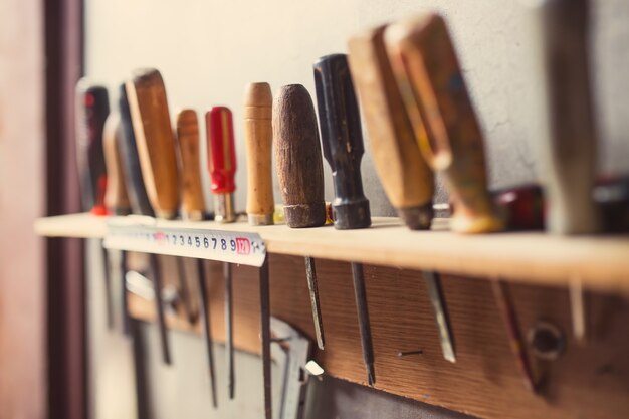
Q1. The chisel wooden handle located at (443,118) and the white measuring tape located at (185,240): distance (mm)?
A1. 261 mm

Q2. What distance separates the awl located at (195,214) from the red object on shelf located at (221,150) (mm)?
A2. 70 mm

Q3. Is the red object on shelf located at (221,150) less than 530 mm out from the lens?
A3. No

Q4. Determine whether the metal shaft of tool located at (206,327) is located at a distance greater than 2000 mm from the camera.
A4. No

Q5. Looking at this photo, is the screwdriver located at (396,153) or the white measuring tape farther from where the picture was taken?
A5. The white measuring tape

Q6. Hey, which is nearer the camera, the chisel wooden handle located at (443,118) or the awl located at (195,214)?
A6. The chisel wooden handle

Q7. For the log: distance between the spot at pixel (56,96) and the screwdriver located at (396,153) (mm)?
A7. 625 mm

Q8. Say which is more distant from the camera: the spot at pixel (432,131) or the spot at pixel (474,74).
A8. The spot at pixel (474,74)

